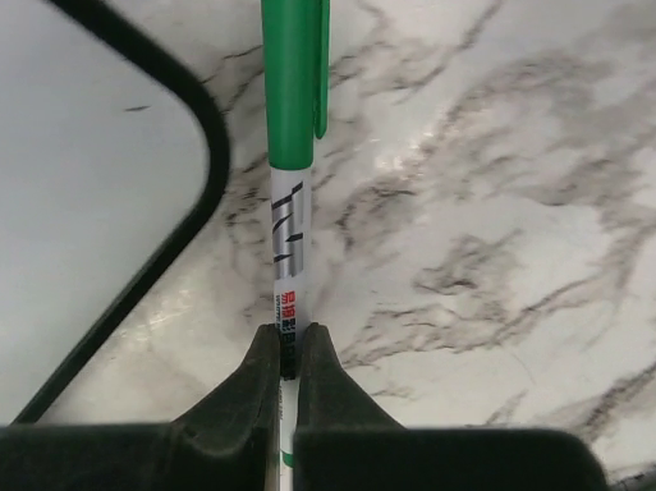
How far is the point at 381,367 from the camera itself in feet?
0.56

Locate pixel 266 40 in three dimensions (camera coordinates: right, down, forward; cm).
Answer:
(-1.3, -4.4, 11.0)

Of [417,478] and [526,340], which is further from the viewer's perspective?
[526,340]

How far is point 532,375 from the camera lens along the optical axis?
17.8 cm

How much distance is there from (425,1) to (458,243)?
0.225 ft

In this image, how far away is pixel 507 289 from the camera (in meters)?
0.17

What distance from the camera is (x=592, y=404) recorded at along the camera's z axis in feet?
0.61

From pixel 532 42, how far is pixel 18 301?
0.14 m

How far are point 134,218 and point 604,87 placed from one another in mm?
131

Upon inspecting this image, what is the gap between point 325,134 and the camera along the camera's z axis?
0.14m

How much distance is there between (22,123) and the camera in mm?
87

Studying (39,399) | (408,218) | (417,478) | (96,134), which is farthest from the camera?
(408,218)

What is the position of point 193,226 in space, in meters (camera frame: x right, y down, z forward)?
(-0.031, -0.004, 0.117)

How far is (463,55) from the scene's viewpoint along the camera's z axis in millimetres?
138

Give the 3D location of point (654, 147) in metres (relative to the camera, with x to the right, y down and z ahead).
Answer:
(0.097, -0.029, 0.152)

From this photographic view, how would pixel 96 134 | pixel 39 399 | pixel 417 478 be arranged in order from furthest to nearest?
1. pixel 39 399
2. pixel 96 134
3. pixel 417 478

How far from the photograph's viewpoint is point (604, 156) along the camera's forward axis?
0.497ft

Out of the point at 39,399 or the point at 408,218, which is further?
the point at 408,218

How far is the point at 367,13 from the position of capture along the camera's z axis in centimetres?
13.2

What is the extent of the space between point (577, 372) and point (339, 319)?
91mm

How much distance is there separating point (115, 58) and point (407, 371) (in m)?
0.13
